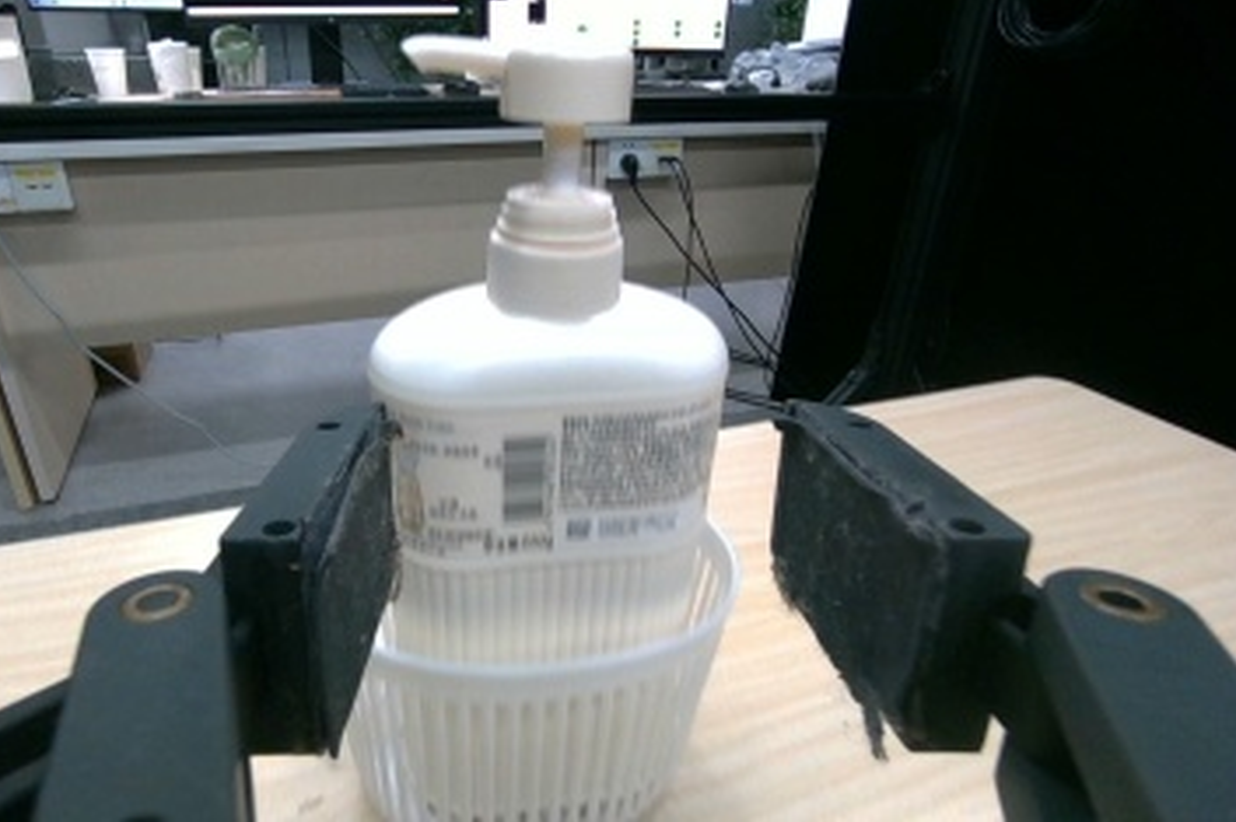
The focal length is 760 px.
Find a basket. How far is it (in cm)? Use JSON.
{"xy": [491, 743], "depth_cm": 22.2}
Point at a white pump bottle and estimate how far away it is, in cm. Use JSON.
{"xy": [547, 376], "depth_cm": 18.9}
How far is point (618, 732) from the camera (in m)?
0.232
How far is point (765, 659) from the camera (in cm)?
34.8
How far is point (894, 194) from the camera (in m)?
1.338
